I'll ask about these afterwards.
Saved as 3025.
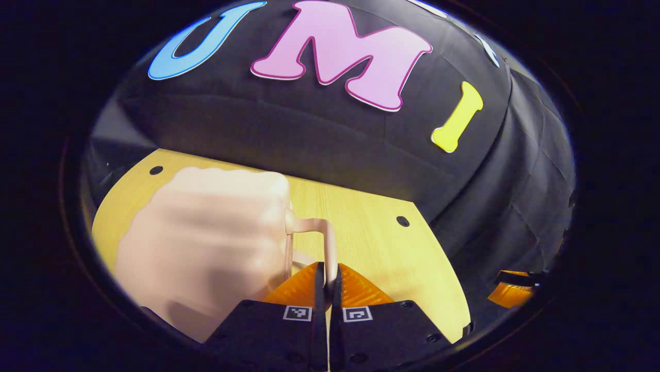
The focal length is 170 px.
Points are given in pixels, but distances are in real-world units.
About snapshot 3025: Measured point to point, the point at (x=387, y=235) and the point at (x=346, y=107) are 17 inches apart.
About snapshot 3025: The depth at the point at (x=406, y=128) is 15 inches.
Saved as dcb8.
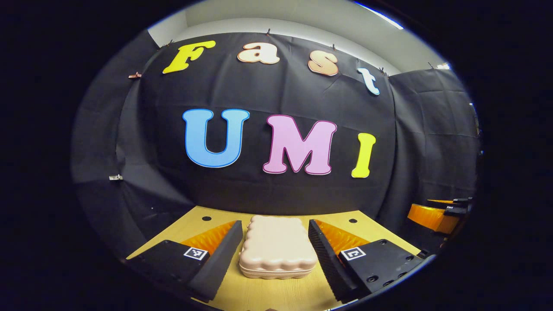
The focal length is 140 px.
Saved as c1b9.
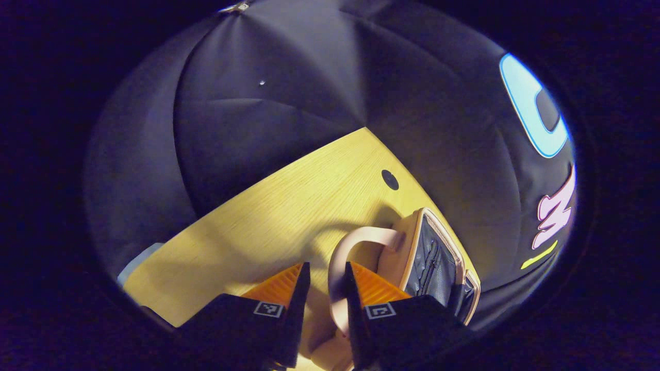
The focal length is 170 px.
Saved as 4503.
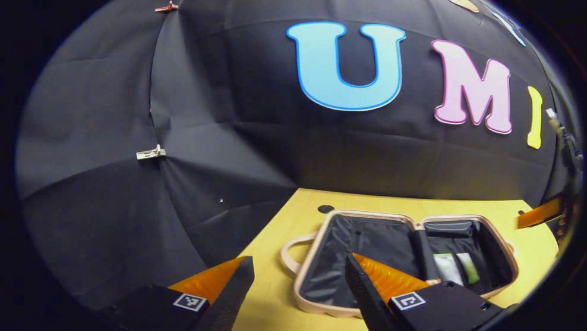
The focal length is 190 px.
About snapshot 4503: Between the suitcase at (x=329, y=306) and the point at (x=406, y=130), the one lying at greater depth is the point at (x=406, y=130).
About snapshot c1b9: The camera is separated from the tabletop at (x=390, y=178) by 14 inches.
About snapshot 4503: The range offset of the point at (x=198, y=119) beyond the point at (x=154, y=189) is 4 inches.
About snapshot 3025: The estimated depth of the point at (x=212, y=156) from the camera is 17 inches.
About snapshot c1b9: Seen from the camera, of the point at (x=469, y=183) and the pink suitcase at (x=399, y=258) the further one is the point at (x=469, y=183).
